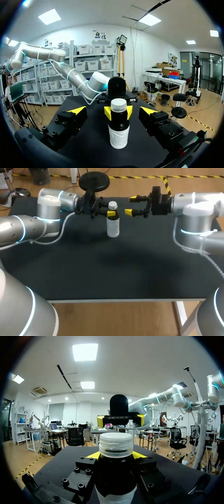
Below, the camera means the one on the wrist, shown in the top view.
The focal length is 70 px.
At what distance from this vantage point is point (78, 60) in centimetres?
194.4

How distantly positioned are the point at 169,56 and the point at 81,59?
4.290 m

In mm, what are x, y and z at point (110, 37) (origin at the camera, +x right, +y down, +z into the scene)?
(-108, -1508, 2145)

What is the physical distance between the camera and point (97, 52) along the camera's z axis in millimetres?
1737

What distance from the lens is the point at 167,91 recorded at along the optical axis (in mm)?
2509

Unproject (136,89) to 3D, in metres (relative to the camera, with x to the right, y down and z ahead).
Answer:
(0.869, 0.284, 2.734)

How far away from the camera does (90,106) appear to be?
0.515 metres

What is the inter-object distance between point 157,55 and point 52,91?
416.6 centimetres

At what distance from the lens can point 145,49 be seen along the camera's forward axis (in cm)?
254.7

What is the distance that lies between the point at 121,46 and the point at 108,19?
3.581ft

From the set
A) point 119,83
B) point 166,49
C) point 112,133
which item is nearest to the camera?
point 112,133

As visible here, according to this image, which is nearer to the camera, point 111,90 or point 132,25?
point 111,90

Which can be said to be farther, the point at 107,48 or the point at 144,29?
the point at 144,29

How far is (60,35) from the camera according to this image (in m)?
1.668

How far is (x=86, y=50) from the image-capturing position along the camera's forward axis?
1.593m

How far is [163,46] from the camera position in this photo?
278.1 centimetres

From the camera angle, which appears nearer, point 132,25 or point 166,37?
point 132,25

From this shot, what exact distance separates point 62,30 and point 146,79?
12.104ft

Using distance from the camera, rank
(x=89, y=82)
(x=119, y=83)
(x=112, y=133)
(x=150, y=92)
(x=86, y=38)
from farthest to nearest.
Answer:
(x=86, y=38) → (x=150, y=92) → (x=89, y=82) → (x=119, y=83) → (x=112, y=133)

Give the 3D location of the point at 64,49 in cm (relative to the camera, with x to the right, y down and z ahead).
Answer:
(-125.3, -83.8, 144.5)

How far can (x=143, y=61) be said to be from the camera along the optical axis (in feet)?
8.553

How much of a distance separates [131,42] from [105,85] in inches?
100.25

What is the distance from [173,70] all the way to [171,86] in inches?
27.50
